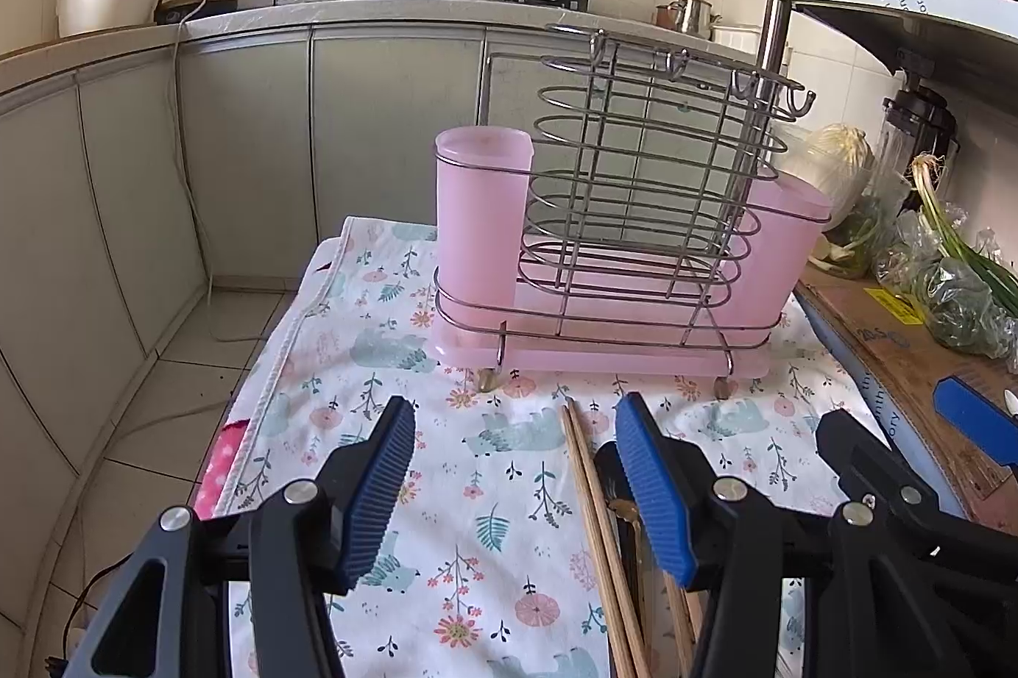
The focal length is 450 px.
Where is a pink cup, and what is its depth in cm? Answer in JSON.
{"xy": [478, 206], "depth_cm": 25.7}
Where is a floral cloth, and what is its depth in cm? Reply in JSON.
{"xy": [475, 631], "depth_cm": 17.2}
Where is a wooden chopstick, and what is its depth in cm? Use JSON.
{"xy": [609, 571], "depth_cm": 19.3}
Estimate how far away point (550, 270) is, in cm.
35.8
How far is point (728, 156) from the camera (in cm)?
104.3
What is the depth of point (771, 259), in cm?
27.8
